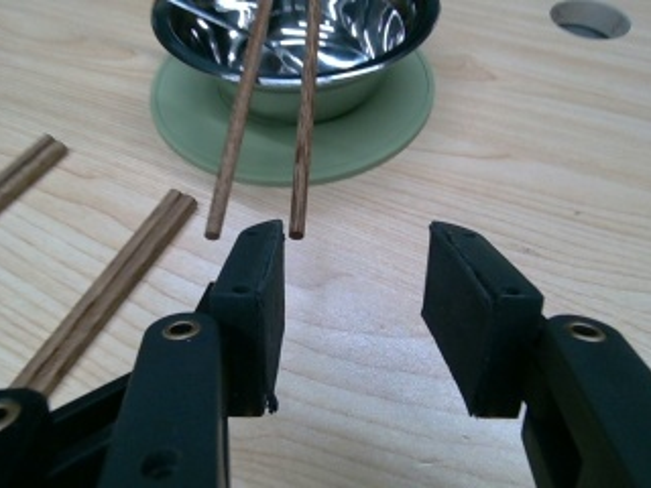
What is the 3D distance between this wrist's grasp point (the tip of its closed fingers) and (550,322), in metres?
0.051

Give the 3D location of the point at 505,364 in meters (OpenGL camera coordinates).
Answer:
(0.030, -0.020, -0.074)

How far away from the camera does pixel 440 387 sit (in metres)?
0.157

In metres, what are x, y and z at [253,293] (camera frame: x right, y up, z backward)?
(-0.012, -0.008, -0.072)

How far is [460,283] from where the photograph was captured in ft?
0.271

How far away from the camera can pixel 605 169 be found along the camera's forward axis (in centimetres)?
21.6

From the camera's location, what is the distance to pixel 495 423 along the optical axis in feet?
0.493

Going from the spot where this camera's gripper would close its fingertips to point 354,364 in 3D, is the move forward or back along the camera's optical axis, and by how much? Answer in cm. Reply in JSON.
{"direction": "forward", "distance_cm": 5.0}

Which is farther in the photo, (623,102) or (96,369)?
(623,102)

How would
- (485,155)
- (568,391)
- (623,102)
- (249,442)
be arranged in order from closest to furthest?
(568,391) → (249,442) → (485,155) → (623,102)

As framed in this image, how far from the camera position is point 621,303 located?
0.175m

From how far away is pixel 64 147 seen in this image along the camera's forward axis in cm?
22.4

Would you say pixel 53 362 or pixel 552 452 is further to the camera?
pixel 53 362

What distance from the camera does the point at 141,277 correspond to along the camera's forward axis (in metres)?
0.184

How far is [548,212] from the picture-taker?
0.661 ft

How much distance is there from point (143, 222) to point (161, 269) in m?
0.024

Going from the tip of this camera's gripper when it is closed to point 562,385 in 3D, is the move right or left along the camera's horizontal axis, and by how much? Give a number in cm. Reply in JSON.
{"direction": "right", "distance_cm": 2.6}

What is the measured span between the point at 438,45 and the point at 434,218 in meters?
0.139

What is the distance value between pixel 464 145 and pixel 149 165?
6.31 inches

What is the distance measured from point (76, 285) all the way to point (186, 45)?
11.4 cm

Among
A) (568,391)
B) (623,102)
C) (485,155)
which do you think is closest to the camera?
(568,391)

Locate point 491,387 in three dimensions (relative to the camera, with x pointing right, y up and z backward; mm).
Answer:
(28, -25, -76)

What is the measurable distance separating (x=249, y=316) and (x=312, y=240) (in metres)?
0.123

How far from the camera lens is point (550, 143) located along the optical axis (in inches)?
8.94

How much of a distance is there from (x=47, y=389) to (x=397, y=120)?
19.4 cm

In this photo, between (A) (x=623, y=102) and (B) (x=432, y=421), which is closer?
(B) (x=432, y=421)

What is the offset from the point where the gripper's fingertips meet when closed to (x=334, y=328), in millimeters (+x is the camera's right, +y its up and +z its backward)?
(-4, -26, -58)
